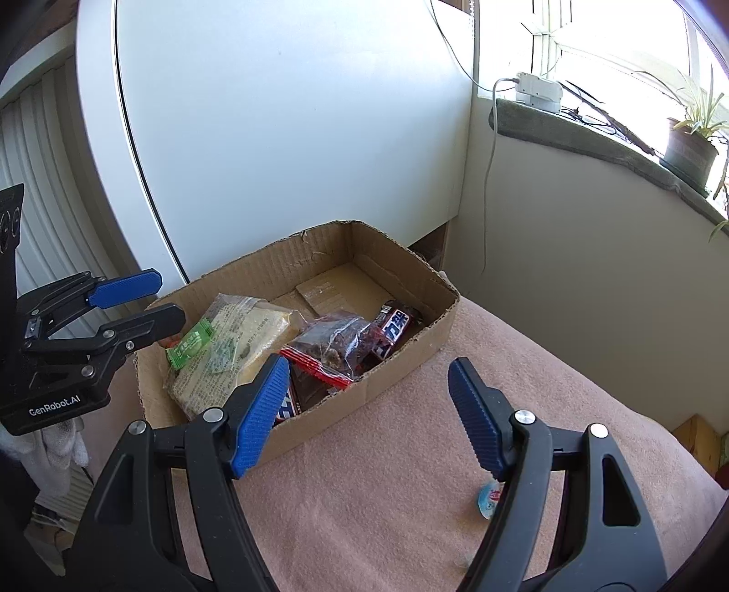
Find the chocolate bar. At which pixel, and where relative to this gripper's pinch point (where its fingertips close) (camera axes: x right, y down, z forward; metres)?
(394, 330), offset (0.023, 0.000, 0.110)

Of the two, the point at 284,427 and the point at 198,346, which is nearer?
the point at 284,427

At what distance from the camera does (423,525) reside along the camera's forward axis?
0.139 m

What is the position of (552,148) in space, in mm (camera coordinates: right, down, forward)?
(371, -278, 418)

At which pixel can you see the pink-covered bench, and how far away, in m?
(364, 492), 0.161 m

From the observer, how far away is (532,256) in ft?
1.836

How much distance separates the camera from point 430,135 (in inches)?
18.08

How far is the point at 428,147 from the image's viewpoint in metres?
0.473

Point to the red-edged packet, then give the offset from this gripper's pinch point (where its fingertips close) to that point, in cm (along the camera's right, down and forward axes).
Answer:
[332, 348], offset (-2.3, 0.3, 5.2)

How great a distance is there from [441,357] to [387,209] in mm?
310

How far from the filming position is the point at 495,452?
63 millimetres

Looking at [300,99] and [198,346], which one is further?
[300,99]

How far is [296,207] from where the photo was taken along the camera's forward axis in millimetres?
346

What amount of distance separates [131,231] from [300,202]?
0.214 meters

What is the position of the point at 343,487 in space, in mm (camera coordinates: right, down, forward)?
(-16, 143, 164)

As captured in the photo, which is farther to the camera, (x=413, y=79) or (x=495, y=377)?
(x=413, y=79)

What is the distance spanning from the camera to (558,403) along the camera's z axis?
196 mm

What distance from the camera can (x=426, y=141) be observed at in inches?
18.07

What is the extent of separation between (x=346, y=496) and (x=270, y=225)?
30.3 cm
